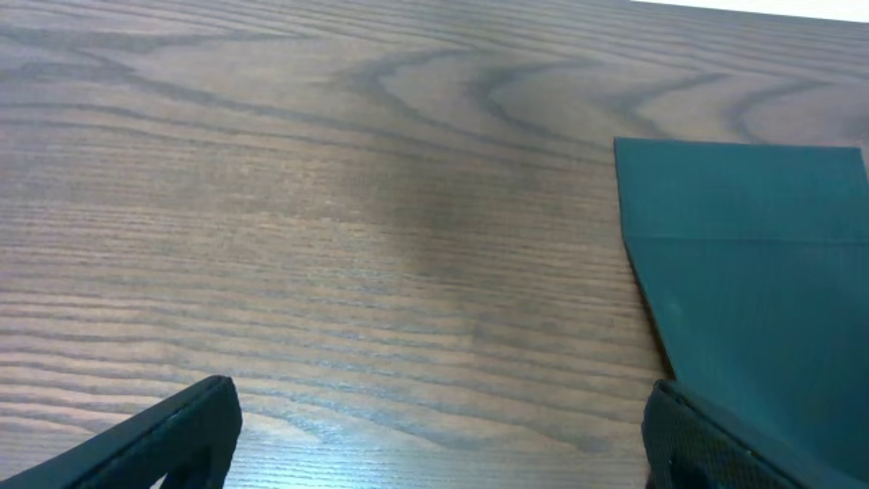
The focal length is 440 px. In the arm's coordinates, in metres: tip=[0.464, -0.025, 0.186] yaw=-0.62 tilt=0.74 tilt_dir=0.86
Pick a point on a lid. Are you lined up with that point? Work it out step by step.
Lid: at (761, 273)
Spot straight below the gripper: (409, 380)
Offset right in the image ~ 0.241 m
Offset up in the image ~ 0.072 m
Image right, in the arm's axes = (cos(yaw), sin(yaw)) = (cos(-0.62), sin(-0.62)) = (0.814, -0.581)
Image up, in the arm's axes = (-sin(yaw), cos(yaw)) = (0.581, 0.814)
Move = offset right * image right + offset up * image up = 0.241 * (0.814, -0.581) + 0.072 * (0.581, 0.814) = (0.238, -0.081) m
Goal = tip + move = (0.464, -0.025) + (0.238, -0.081) = (0.702, -0.106) m
Distance to move = sqrt(0.238**2 + (-0.081)**2) = 0.251 m
Lined up (within 0.02 m)? 0.251 >= 0.02, so no
